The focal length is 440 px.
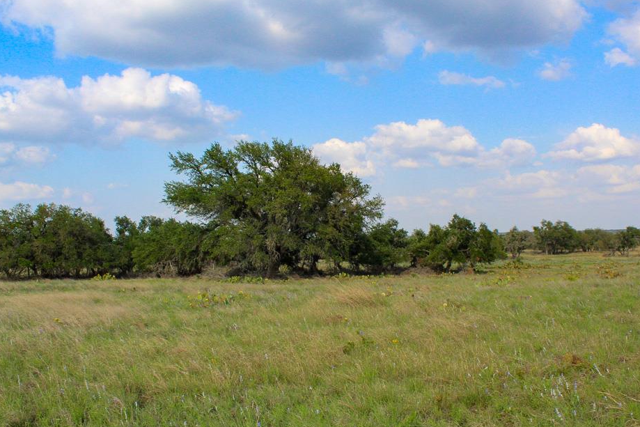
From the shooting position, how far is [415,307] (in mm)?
9025

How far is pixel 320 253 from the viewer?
88.7 feet

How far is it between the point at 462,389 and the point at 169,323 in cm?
603

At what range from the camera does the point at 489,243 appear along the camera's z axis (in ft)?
98.2

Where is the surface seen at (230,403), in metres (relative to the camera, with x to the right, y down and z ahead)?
(-0.92, 1.96, 4.54)

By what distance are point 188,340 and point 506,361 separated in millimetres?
4603

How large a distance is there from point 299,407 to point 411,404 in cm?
110

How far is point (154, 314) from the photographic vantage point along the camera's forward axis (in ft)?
31.8

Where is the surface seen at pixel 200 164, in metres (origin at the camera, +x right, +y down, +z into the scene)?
(-7.72, -3.13, 28.84)

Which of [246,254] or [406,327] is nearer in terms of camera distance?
[406,327]

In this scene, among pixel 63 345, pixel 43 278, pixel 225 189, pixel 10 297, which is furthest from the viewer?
pixel 43 278

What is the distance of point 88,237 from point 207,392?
113 ft

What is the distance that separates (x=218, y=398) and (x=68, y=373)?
2.32 m

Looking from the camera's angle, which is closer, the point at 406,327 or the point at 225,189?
the point at 406,327

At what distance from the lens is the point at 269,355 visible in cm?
582

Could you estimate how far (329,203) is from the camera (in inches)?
1137

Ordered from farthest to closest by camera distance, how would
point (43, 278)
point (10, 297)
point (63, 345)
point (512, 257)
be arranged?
1. point (512, 257)
2. point (43, 278)
3. point (10, 297)
4. point (63, 345)

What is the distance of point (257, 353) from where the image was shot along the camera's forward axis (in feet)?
19.7

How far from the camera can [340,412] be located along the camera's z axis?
4.19 metres

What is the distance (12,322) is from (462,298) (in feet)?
31.1

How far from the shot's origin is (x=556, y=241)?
7198 centimetres

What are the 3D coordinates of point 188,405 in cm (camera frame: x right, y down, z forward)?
(-136, 198, 457)

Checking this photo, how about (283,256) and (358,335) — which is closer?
(358,335)
